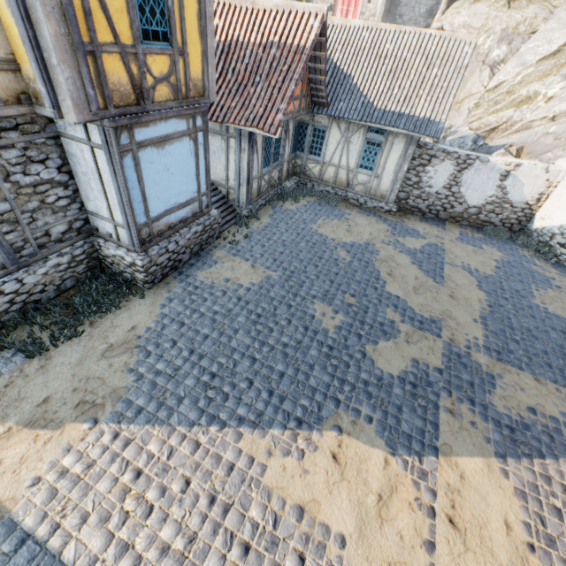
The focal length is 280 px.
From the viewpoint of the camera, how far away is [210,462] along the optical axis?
477 centimetres

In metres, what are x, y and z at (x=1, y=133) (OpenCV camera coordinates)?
(-5.14, -2.74, 5.17)

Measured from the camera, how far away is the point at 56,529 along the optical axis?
395 cm

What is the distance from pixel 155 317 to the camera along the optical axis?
6.95 meters

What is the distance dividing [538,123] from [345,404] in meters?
22.4

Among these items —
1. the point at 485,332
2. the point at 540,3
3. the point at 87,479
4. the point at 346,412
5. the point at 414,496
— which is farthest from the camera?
the point at 540,3

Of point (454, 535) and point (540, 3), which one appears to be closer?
point (454, 535)

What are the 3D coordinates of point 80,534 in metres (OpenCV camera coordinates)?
(-2.82, 3.50, 3.94)

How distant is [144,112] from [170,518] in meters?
7.34

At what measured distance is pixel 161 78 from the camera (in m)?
6.03

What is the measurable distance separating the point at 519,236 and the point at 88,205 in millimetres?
16490

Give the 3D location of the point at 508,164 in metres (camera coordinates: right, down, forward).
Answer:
(9.19, -4.80, 11.52)

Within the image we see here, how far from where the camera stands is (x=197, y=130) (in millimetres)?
7398

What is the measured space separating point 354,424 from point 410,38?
14.0m

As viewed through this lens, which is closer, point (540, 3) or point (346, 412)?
point (346, 412)

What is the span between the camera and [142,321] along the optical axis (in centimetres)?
682

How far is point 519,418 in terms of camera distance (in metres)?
6.10

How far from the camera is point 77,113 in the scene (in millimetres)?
4844

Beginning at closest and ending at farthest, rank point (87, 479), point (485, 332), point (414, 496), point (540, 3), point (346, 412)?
point (87, 479)
point (414, 496)
point (346, 412)
point (485, 332)
point (540, 3)

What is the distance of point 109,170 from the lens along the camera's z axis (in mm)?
5898

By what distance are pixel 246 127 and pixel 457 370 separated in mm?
8995

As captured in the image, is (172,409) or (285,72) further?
(285,72)

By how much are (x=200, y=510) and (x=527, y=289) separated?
11710mm
